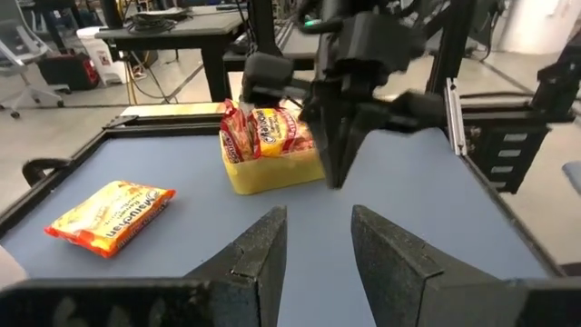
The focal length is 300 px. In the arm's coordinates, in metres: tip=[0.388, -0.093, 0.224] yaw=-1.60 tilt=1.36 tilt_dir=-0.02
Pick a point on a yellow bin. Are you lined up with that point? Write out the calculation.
Yellow bin: at (272, 169)
Spot straight below the gripper: below the picture
Offset right in the picture ≈ -0.048 m
Offset up in the picture ≈ 0.302 m
Picture right, in the arm's axes = (cos(yaw), sin(yaw)) = (cos(-1.60), sin(-1.60)) = (-0.029, -1.000)
Picture up, in the arm's axes = (-sin(yaw), cos(yaw)) = (1.000, -0.029)
Move = offset right × picture right + offset up × picture up = -0.048 × (-0.029, -1.000) + 0.302 × (1.000, -0.029) = (0.303, 0.039) m
New position = tip + move = (0.388, -0.093) + (0.303, 0.039) = (0.691, -0.054) m
Distance to move = √(0.303² + 0.039²) = 0.305 m
Lined up (within 0.02 m)? 0.305 ≥ 0.02, so no
